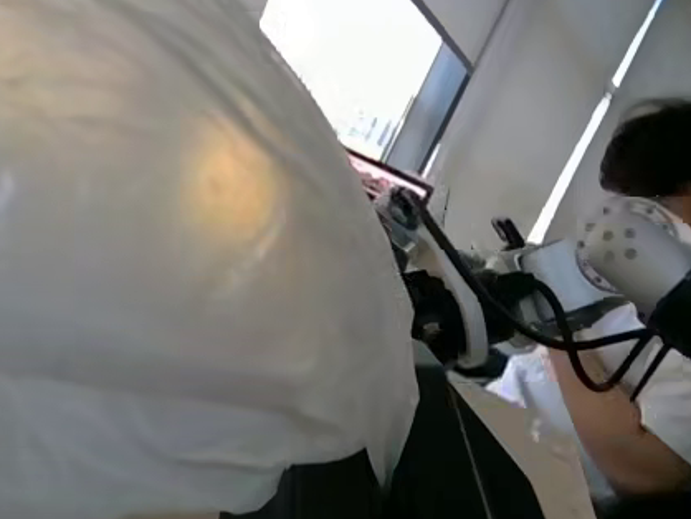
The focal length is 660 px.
**Question:** Find the distance between point <430, 471> and the camera. (Unit: cm) Digits only.
**Answer:** 6

**Question:** How far off is point <167, 481> from whoever took this picture in cm? Digits only.
**Answer:** 7

**Question:** Check whether the distance from the camera to point <285, 387> exceeds 20 centimeters. (yes/no)
**Answer:** no

**Question:** What's the distance between point <266, 514> and point <397, 379> in cm? Digits only.
**Answer:** 2

**Question:** How far from the camera would you say point <266, 514> is in cm? Digits only.
**Answer:** 6

**Question:** Quick check: how far is point <162, 475> from point <430, 471> in cm? Digits only.
**Answer:** 3

**Question:** Distance of point <397, 379> from the lens in cm? Digits only.
**Answer:** 7

**Question:** What's the camera depth reading for point <333, 394> in cm? Digits only.
**Answer:** 7

